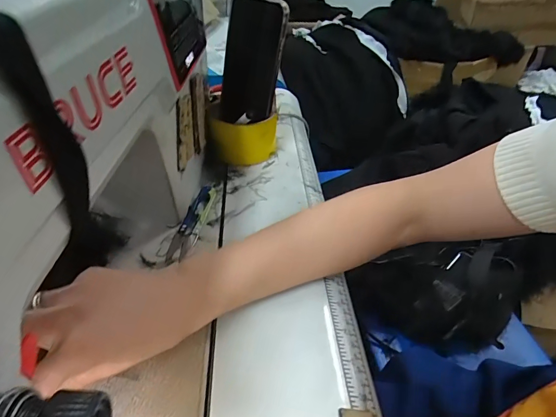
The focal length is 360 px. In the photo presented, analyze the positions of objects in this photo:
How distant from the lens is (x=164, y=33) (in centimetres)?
24.7

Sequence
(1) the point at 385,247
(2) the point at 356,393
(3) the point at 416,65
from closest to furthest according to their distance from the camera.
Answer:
(2) the point at 356,393
(1) the point at 385,247
(3) the point at 416,65

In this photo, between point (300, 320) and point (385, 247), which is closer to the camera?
point (300, 320)

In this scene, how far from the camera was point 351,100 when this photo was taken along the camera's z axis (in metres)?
1.224

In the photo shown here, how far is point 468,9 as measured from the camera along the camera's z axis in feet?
6.061

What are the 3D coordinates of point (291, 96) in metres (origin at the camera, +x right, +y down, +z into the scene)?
(0.025, -0.203, 0.650)

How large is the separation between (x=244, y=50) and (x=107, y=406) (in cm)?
35.3

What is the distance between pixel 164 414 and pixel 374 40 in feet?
4.479

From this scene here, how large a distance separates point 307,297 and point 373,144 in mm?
768

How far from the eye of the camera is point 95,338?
0.217 meters

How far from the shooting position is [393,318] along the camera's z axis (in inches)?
24.01

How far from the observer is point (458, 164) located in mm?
296

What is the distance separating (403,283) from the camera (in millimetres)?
611

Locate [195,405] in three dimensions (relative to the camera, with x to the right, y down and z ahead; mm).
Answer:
(-54, 130, 235)

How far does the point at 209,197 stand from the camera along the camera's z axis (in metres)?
0.394

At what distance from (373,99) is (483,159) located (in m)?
0.999

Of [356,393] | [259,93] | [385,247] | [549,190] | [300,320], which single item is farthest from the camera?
[259,93]

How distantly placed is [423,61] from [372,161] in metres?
1.135

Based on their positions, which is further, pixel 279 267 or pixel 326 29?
pixel 326 29

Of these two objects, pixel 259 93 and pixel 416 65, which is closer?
pixel 259 93

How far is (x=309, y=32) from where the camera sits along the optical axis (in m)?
1.306

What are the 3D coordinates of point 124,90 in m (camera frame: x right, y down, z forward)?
(-0.084, -0.064, 0.195)

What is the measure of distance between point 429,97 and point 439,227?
1.123m
